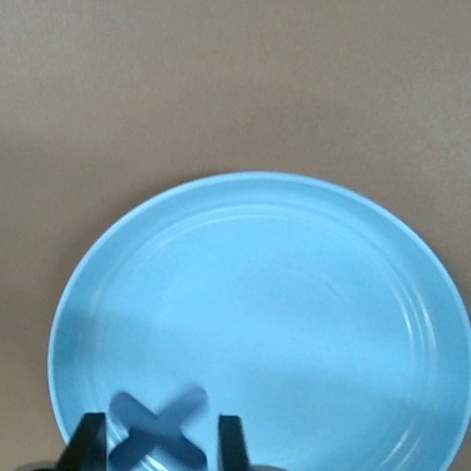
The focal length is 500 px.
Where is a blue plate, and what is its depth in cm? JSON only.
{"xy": [271, 299], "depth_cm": 24.0}
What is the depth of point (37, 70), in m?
0.231
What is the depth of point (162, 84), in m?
0.228
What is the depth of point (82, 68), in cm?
22.9
